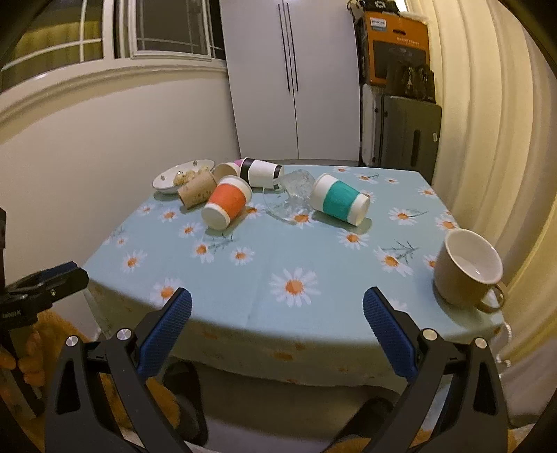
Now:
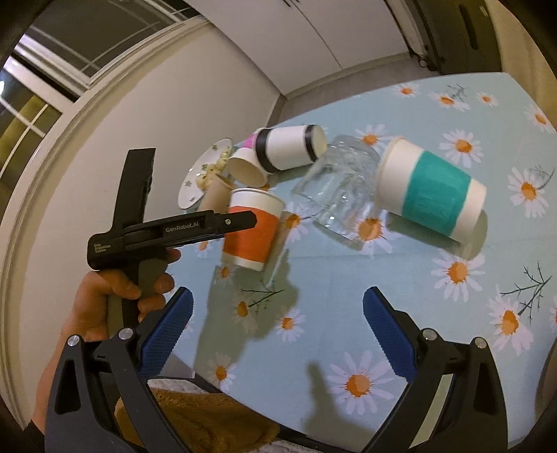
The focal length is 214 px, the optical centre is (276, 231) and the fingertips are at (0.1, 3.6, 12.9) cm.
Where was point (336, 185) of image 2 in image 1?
[285, 198]
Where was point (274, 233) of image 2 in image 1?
[239, 211]
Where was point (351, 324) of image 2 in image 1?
[288, 255]
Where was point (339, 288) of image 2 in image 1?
[280, 239]
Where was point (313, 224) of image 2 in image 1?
[266, 213]
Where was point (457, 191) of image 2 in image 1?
[351, 197]
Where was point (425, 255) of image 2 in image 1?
[333, 230]
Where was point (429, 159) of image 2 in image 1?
[340, 183]
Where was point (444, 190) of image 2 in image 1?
[345, 196]
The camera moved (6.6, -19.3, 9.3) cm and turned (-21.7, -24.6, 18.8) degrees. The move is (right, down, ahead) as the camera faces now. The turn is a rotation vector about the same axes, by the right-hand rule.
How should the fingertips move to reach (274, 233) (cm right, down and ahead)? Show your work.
Same point in image 1: (239, 211)
Lens distortion: small
With the camera's turn undone = (239, 211) rotated by (21.7, 24.6, -18.8) degrees = (313, 120)
Shift in y = 120 - 233 = -113 px
Pixels from centre = 120 - 231 = -111 px
Depth = (focal length * move down - pixels from centre * move ahead) / shift = (214 * (-19.3) - (-111) * 9.3) / (-113) = (-4130.2 - (-1032.3)) / (-113) = -3097.9 / (-113) = 27.4 cm
Right of the camera = (x - centre x) * depth / focal length = (274 - 276) * 27.4 / 214 = -0.3 cm
Down from the camera = (y - centre y) * depth / focal length = (233 - 231) * 27.4 / 214 = 0.3 cm
From the fingertips = (right, down, depth) - fingertips = (-0.3, 0.3, 27.4) - (0.1, 3.6, 12.9) = (-0.4, -3.3, 14.5) cm
Is that point where the fingertips would close? no
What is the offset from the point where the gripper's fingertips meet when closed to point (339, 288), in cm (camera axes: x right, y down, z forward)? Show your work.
Same point in image 1: (280, 239)
Lens distortion: small
With the camera's turn undone = (280, 239) rotated by (21.7, 24.6, -18.8) degrees = (370, 132)
Shift in y = 132 - 288 = -156 px
Pixels from centre = 132 - 231 = -99 px
Depth = (focal length * move down - pixels from centre * move ahead) / shift = (214 * (-19.3) - (-99) * 9.3) / (-156) = (-4130.2 - (-920.7)) / (-156) = -3209.5 / (-156) = 20.6 cm
Right of the camera ~ 6.4 cm
Down from the camera ~ 5.7 cm
From the fingertips = (right, down, depth) - fingertips = (6.4, 5.7, 20.6) - (0.1, 3.6, 12.9) = (6.3, 2.1, 7.7) cm
Is that point where the fingertips would close? no
